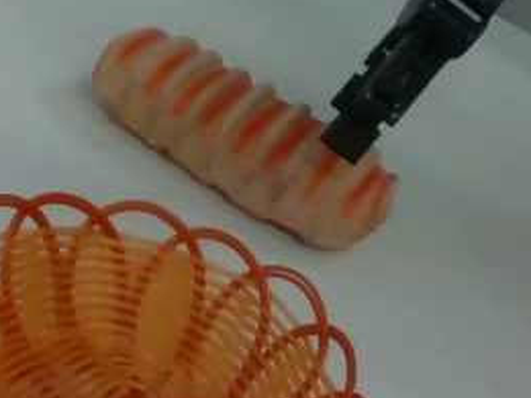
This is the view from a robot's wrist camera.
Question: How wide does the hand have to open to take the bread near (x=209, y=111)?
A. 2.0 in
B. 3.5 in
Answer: A. 2.0 in

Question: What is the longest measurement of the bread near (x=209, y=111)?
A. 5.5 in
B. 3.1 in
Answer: A. 5.5 in

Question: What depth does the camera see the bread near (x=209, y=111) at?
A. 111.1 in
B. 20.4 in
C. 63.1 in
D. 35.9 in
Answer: B. 20.4 in

